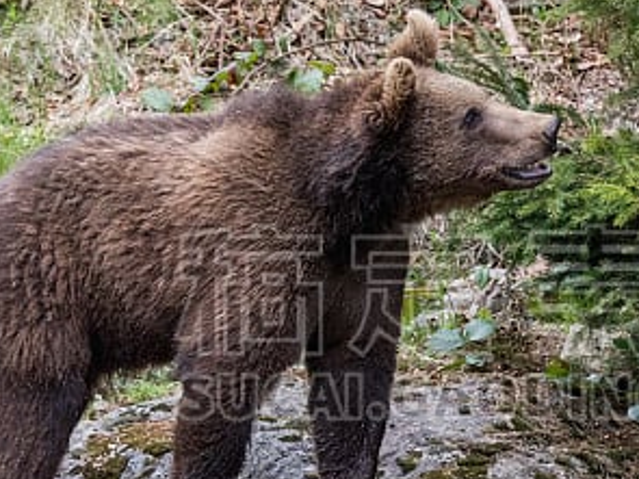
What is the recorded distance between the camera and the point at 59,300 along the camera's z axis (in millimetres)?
5789

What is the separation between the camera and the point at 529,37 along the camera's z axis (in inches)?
397

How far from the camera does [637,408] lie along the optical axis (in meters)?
6.87

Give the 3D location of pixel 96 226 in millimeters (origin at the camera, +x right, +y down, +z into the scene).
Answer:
(-792, -43, 5856)

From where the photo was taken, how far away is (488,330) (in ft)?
25.9

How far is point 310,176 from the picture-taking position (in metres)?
5.73

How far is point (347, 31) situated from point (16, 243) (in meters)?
4.87

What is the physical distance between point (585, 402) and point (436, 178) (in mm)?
1747

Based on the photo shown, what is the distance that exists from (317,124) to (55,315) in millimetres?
1150

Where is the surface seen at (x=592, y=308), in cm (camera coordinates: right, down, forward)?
(110, 28, 635)

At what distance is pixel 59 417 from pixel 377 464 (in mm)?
1244

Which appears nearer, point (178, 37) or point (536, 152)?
point (536, 152)

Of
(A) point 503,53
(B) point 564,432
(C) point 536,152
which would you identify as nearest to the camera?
(C) point 536,152

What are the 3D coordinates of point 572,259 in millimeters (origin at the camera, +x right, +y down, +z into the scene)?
(964, 72, 6032)

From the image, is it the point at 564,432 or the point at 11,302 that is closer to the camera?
the point at 11,302

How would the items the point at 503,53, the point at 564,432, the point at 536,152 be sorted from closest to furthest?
the point at 536,152, the point at 564,432, the point at 503,53

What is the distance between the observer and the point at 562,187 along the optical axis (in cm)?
582

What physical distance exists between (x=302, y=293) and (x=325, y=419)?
0.52 metres

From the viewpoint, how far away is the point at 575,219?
18.8 ft

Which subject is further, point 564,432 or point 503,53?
point 503,53

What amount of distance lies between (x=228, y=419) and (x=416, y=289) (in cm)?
324

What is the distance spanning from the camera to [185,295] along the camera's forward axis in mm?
5712

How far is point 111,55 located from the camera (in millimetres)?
10358
